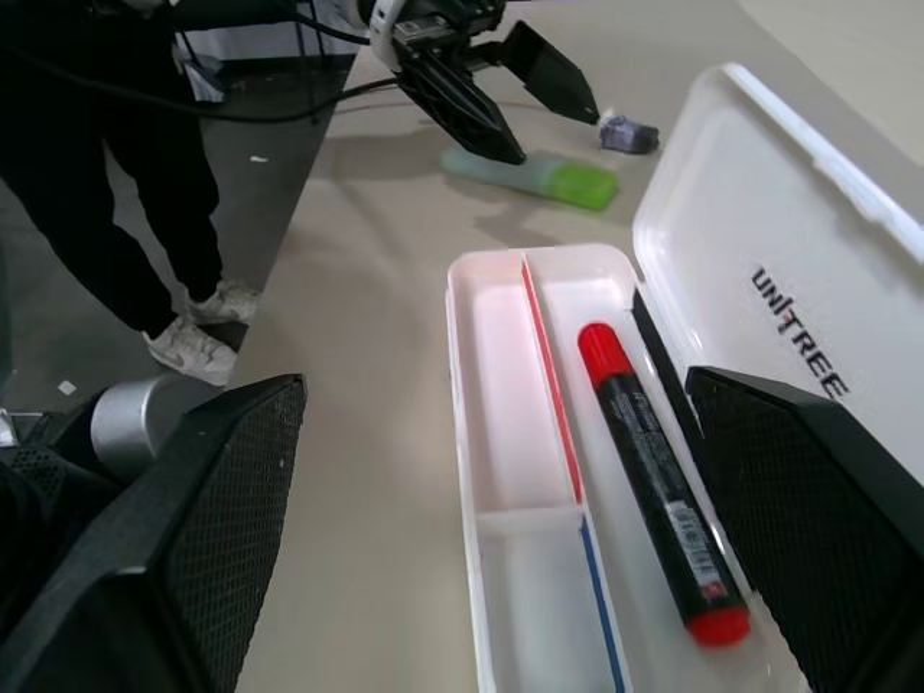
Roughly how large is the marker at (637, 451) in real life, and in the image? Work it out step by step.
True span ≈ 10.8 cm
Opposite edges: (582, 333), (728, 644)
Span in the image = √((728 - 582)² + (644 - 333)²) = 344 px
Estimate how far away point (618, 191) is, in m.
0.292
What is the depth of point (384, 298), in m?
0.247
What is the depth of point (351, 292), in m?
0.250
